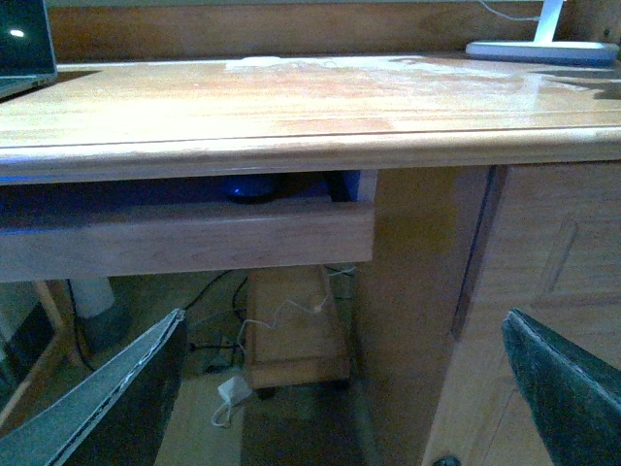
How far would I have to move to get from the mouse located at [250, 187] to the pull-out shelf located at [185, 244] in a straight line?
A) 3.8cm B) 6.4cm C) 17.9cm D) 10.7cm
B) 6.4cm

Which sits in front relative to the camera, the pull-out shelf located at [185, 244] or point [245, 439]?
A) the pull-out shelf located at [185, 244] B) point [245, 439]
A) the pull-out shelf located at [185, 244]

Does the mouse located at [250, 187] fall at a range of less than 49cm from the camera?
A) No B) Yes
B) Yes

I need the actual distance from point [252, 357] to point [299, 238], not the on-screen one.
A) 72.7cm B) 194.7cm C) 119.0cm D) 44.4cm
A) 72.7cm

